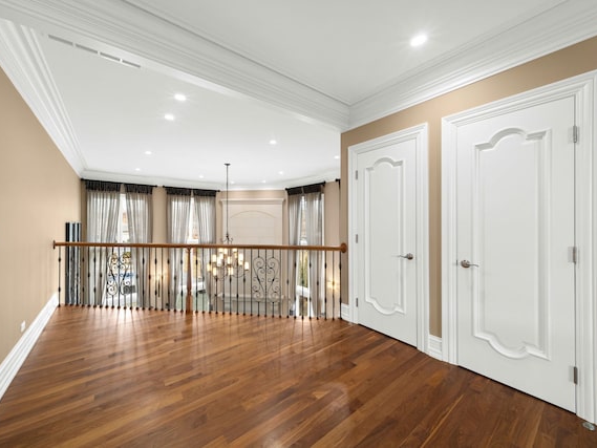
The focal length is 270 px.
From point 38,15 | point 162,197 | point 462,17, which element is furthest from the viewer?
point 162,197

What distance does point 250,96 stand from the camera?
247cm

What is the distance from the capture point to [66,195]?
4.78 m

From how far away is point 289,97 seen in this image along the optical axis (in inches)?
108

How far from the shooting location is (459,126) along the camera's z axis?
2381 mm

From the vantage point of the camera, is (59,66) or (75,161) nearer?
(59,66)

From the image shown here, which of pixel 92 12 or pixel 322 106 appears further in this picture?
pixel 322 106

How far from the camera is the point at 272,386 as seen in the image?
6.62 ft

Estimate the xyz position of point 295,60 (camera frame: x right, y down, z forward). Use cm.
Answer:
(-3, -145, 241)

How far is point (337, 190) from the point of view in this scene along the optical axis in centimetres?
671

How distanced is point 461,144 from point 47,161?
15.7 ft

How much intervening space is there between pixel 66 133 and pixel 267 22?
3.75 m

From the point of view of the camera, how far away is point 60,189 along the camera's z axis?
4.24 meters

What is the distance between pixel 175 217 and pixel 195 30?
6.37 metres

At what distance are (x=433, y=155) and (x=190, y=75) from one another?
2.21 m

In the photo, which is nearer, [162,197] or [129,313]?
[129,313]

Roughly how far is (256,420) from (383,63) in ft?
9.66

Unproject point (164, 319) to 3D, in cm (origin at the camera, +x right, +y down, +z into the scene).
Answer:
(-169, 120, 336)

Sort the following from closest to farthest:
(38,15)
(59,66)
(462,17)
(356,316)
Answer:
(38,15), (462,17), (59,66), (356,316)

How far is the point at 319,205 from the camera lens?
707 centimetres

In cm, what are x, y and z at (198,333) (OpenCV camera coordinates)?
(-110, 120, 296)

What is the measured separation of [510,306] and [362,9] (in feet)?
7.84

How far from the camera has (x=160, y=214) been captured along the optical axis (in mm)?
7436
